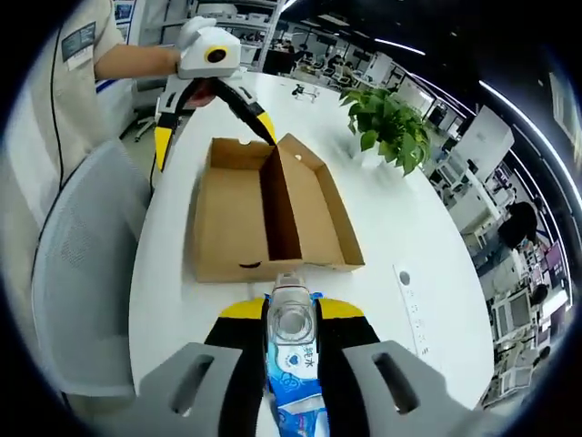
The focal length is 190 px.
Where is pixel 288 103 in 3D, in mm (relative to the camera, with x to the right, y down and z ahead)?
(-16, -589, 887)

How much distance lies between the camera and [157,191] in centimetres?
35.5

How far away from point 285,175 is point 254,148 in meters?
0.12

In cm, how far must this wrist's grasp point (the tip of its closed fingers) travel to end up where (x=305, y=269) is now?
23.4

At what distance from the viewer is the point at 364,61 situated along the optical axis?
4.36 m

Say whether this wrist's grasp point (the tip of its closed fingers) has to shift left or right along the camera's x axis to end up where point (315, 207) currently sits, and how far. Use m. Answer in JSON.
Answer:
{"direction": "right", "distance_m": 0.038}

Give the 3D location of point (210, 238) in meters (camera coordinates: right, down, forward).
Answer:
(-0.152, 0.042, 0.334)

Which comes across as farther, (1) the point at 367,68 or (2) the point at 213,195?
(1) the point at 367,68

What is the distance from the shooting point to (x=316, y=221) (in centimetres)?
37.2

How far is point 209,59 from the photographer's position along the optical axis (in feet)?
0.50

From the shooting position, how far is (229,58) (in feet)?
0.55

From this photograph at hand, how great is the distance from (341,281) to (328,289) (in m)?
0.04

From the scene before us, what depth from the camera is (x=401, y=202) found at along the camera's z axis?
0.62 meters

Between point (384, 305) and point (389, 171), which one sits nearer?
point (384, 305)

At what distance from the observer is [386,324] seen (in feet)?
1.06

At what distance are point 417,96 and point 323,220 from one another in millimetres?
6418

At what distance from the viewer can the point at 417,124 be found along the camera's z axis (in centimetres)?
47.0

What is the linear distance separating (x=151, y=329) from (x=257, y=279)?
0.21 m

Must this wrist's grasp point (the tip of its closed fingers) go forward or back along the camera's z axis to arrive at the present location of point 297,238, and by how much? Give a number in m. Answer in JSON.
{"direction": "forward", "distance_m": 0.159}

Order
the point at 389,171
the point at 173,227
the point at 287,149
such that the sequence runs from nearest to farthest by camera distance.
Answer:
the point at 173,227
the point at 287,149
the point at 389,171

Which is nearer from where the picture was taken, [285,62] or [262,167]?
[262,167]

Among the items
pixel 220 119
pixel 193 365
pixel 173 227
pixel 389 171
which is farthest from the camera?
pixel 389 171

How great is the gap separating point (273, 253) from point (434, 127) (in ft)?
21.10

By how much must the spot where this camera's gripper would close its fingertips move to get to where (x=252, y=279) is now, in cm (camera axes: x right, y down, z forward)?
(-7.6, 5.0, 16.8)

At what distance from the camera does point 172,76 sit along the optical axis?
15.8 centimetres

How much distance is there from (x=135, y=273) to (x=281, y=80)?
1528 mm

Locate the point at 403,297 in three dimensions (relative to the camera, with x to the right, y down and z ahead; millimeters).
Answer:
(269, 198, 375)
